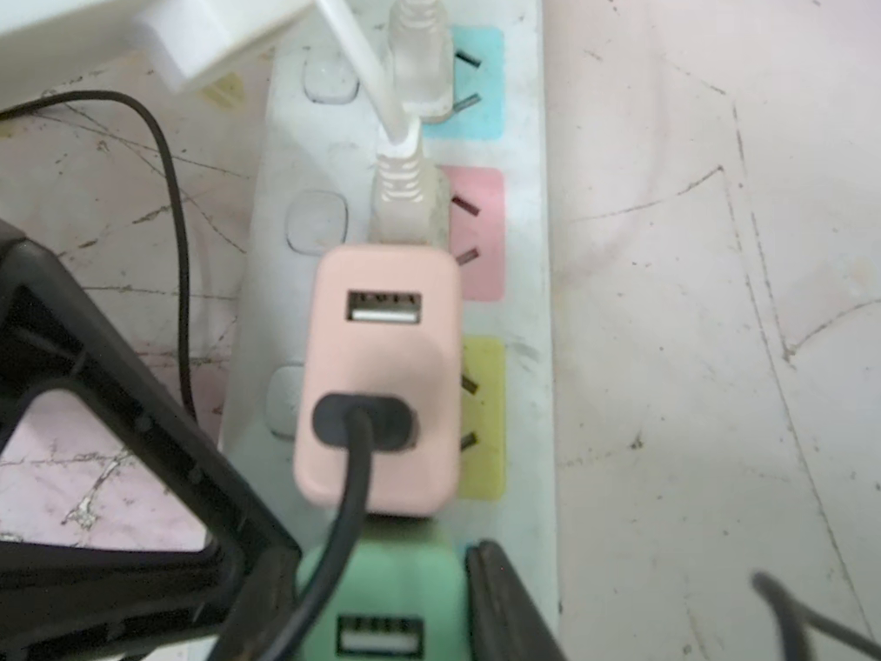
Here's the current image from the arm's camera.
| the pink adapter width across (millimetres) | 26 |
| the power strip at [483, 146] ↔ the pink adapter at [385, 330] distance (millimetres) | 76 |
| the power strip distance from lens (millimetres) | 158 |
